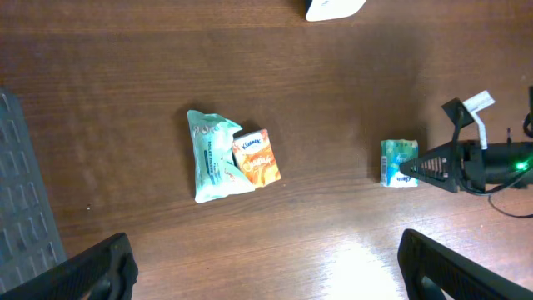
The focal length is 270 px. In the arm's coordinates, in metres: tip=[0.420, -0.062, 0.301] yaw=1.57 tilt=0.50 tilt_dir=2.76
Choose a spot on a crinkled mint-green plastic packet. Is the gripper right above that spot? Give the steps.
Crinkled mint-green plastic packet: pixel (221, 179)
Spot straight below the gripper: (226, 176)
Gap right in the image ≈ -0.007 m
Gap up in the image ≈ -0.004 m
Image right, in the arm's axes = (cos(yaw), sin(yaw)) = (cos(1.57), sin(1.57)) = (0.001, 1.000)
Image up, in the arm's axes = (-sin(yaw), cos(yaw)) = (-1.000, 0.001)
Move = gap right × image right + gap up × image up = -0.007 × (0.001, 1.000) + (-0.004) × (-1.000, 0.001) = (0.004, -0.007) m
Goal = tip + move = (0.420, -0.062) + (0.004, -0.007) = (0.424, -0.069) m
Distance to move = √(0.004² + (-0.007)²) = 0.008 m
Lined up (within 0.02 m)? 0.008 < 0.02, so yes
